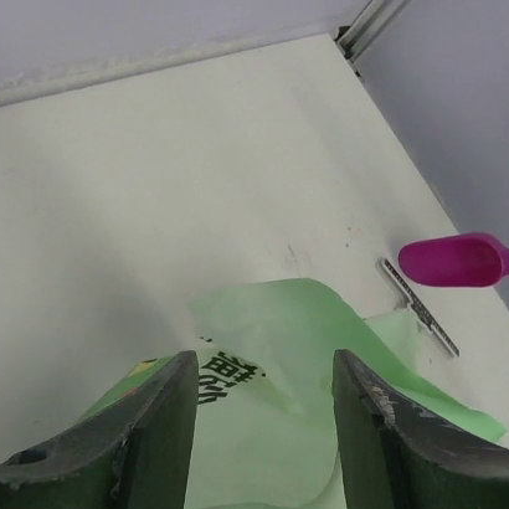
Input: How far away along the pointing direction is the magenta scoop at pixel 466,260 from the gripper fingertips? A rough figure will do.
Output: 0.28 metres
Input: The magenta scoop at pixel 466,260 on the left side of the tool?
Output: nope
